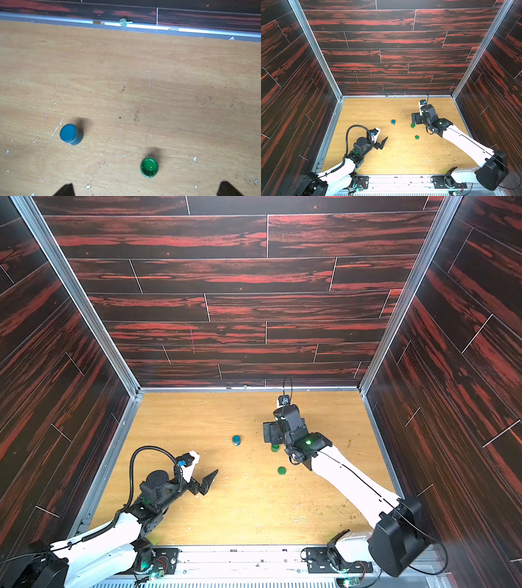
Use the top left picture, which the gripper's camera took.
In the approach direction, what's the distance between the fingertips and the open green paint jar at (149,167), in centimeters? Approximately 14.3 cm
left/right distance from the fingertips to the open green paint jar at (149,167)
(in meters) Right by 0.012 m
